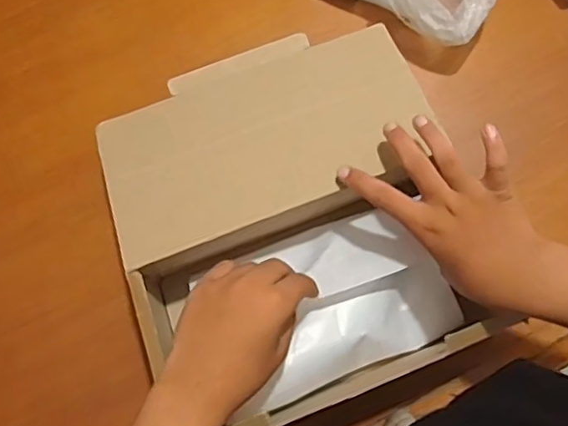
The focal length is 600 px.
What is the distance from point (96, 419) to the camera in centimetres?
53.4

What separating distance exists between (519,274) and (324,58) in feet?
0.79

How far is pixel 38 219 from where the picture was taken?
57.4cm

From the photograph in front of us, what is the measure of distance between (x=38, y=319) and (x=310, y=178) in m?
0.27

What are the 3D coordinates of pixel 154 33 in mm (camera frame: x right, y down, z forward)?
(-134, -187, 607)

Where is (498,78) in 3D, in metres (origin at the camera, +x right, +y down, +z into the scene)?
(0.217, -0.137, 0.582)

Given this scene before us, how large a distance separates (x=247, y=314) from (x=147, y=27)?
0.35m

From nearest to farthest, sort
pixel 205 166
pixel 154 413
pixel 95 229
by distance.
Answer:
pixel 154 413
pixel 205 166
pixel 95 229

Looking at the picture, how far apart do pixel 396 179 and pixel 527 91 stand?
222mm

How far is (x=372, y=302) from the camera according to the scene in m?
0.50

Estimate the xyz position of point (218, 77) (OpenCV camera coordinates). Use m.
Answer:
(-0.056, -0.119, 0.510)

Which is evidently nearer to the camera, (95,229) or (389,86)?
(389,86)

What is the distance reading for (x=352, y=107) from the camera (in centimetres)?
50.7

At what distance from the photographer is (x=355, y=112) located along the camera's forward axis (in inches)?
19.95

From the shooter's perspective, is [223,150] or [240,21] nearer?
[223,150]

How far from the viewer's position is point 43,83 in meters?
0.60

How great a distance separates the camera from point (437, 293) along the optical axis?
0.52 meters

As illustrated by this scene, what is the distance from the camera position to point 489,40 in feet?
1.93

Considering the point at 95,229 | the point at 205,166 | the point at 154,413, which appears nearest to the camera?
the point at 154,413

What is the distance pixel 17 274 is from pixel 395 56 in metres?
0.39

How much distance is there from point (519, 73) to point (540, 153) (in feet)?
0.28

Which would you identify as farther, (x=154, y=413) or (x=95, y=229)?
(x=95, y=229)

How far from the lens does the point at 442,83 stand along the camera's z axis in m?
0.58
